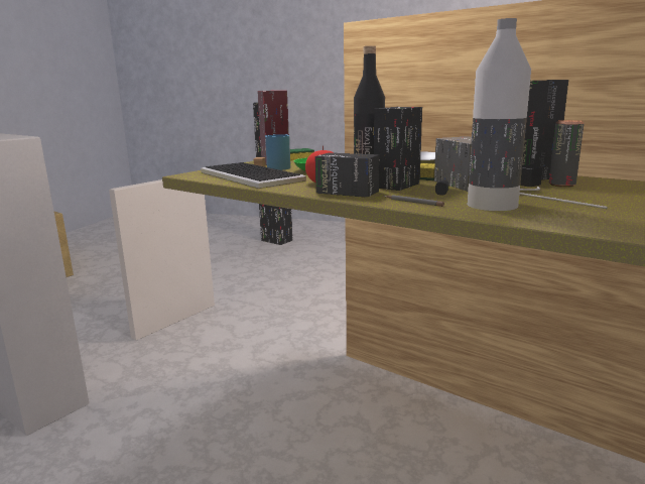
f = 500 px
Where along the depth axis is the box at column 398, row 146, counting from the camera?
Its depth is about 40.5 in.

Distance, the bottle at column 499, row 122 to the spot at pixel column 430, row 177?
Looks like 13.2 in.

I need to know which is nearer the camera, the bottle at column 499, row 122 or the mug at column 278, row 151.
The bottle is closest.

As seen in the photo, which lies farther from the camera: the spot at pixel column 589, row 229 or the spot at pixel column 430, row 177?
That's the spot at pixel column 430, row 177.

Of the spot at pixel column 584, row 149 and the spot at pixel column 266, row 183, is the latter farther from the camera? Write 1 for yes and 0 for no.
0

